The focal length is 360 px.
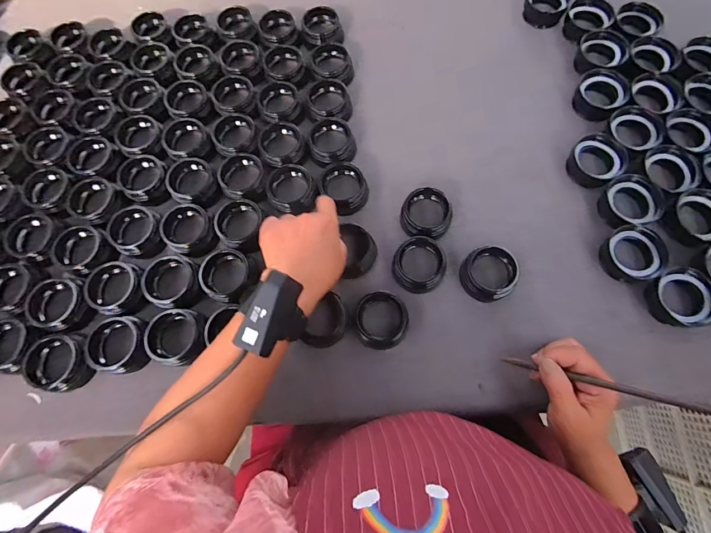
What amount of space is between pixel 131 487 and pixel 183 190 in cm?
37.1

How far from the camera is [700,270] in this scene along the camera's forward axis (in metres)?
0.413

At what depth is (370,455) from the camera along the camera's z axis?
0.933 feet

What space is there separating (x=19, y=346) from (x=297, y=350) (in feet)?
1.080

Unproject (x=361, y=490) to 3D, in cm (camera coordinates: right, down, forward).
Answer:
(0.6, 15.2, 25.4)

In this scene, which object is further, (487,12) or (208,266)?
(487,12)

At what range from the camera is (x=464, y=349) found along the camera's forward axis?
1.439 ft

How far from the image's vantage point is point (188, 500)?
275 millimetres

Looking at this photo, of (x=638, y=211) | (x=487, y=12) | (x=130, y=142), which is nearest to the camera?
(x=638, y=211)

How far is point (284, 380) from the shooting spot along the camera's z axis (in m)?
0.460

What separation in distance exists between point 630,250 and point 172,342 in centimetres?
58.1

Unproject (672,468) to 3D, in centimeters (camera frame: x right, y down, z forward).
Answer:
(71.1, 45.1, 78.8)

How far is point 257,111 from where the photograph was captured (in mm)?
548

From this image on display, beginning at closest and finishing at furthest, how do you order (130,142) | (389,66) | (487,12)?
1. (130,142)
2. (487,12)
3. (389,66)

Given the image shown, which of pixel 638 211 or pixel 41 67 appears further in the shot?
pixel 41 67

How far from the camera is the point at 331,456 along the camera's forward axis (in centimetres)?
30.2

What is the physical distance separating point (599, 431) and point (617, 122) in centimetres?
42.5

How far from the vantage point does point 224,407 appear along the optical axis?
1.072ft

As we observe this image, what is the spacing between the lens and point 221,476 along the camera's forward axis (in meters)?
0.335

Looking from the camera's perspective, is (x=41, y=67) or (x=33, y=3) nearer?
(x=41, y=67)

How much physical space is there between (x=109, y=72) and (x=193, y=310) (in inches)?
16.31

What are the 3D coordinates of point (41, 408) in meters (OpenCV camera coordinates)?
(-0.366, 0.166, 0.459)

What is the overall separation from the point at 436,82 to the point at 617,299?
1.839 ft
